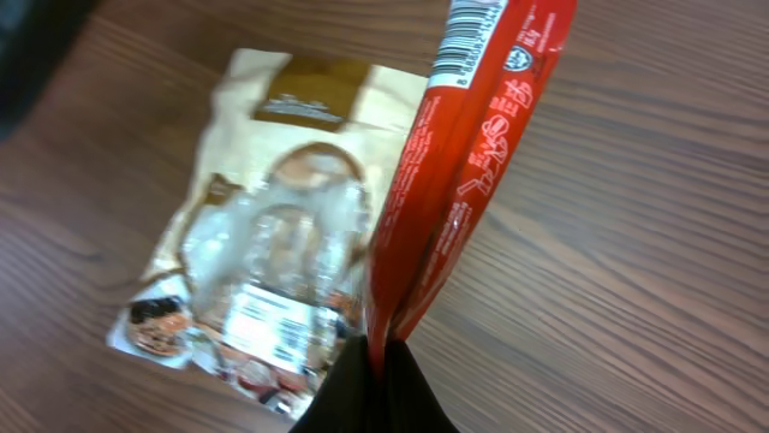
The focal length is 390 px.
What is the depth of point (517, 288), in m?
0.23
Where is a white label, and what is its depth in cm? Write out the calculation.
Location: (268, 326)
Opposite edges: (230, 314), (308, 341)
Span in the image = √((308 − 230)² + (341 − 314)²) = 83 px
True span ≈ 4.8 cm
Depth = focal length × true span ÷ span in the image = 390 × 4.8 ÷ 83 = 22.6 cm
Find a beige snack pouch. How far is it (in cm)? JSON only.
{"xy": [244, 308], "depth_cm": 22.4}
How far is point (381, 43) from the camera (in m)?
0.28
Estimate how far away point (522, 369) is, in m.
0.23
